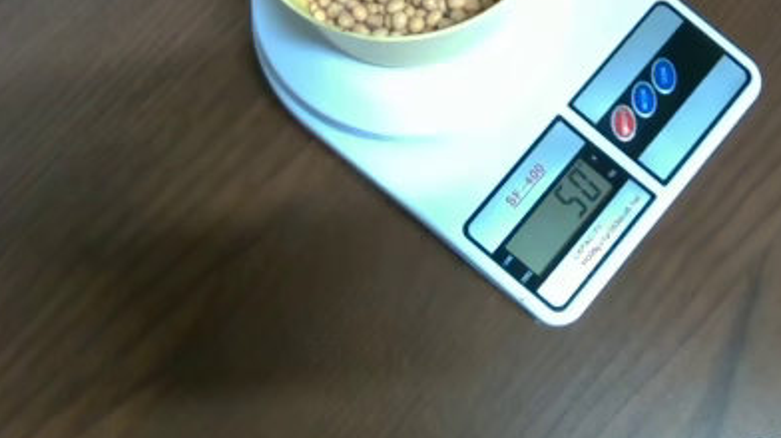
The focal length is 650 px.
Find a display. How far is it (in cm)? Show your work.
Location: (580, 192)
Endpoints: (523, 261), (598, 171)
Apparent span = sqrt((598 - 523)**2 + (261 - 171)**2) = 117 px
Actual span ~ 5.1 cm
Distance = focal length * actual span / apparent span = 650 * 5.1 / 117 = 28.3 cm
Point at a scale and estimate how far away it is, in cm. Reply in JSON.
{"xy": [536, 142], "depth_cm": 27.9}
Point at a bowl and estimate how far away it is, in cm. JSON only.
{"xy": [381, 54], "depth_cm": 24.9}
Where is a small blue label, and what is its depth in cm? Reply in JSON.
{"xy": [664, 70], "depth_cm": 28.6}
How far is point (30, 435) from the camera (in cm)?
28.7
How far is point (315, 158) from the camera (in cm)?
30.6
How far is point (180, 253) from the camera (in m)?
0.300
